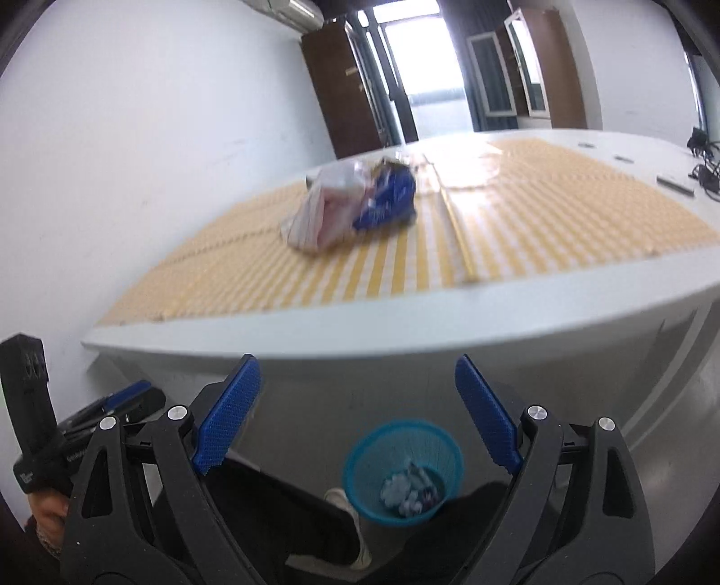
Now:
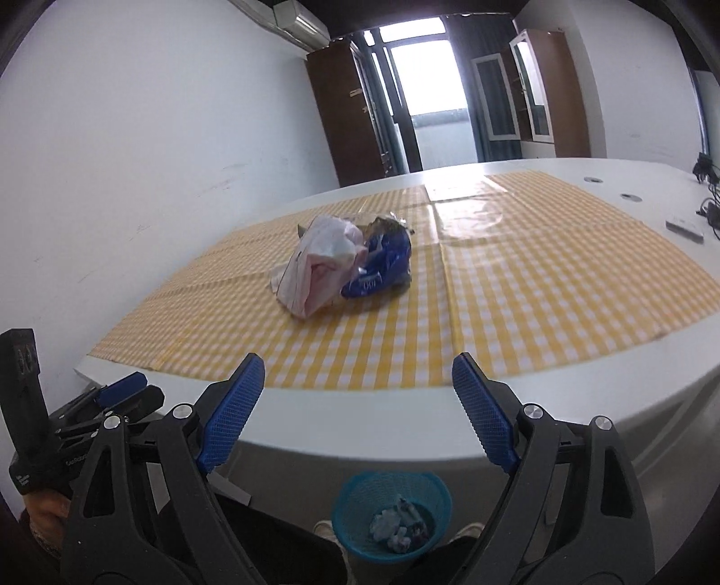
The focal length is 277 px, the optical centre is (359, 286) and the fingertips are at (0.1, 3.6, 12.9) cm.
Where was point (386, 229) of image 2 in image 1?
[392, 168]
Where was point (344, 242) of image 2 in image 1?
[355, 177]
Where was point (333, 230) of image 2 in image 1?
[343, 168]
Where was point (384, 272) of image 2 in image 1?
[392, 204]
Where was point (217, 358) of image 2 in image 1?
[231, 296]
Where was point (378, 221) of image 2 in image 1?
[384, 163]
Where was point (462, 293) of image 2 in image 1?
[465, 222]
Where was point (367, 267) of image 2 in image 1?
[377, 200]
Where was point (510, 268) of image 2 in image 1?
[509, 205]
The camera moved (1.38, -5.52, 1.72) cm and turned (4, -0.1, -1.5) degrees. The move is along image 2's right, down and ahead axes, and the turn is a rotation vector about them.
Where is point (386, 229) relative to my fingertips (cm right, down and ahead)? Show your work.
Match in image 1: (392, 168)
Lens distortion: too large to triangulate
Depth by eye ≈ 29.7 cm
Right of the camera = (x − centre x) × depth ÷ focal length = (386 − 359) × 29.7 ÷ 277 = 2.9 cm
Down from the camera = (y − centre y) × depth ÷ focal length = (229 − 286) × 29.7 ÷ 277 = -6.1 cm
Offset = (right, down, depth) − fingertips = (2.9, -6.1, 29.7) − (0.1, 3.6, 12.9) = (2.8, -9.7, 16.8) cm
If I closed now, would that point be between the fingertips? no
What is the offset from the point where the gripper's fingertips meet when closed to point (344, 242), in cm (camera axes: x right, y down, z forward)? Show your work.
Match in image 1: (355, 177)
Lens distortion: too large to triangulate
Depth by eye ≈ 27.3 cm
Right of the camera = (x − centre x) × depth ÷ focal length = (344 − 359) × 27.3 ÷ 277 = -1.5 cm
Down from the camera = (y − centre y) × depth ÷ focal length = (242 − 286) × 27.3 ÷ 277 = -4.3 cm
Offset = (right, down, depth) − fingertips = (-1.5, -4.3, 27.3) − (0.1, 3.6, 12.9) = (-1.6, -7.9, 14.4) cm
If I closed now, would that point be between the fingertips? no
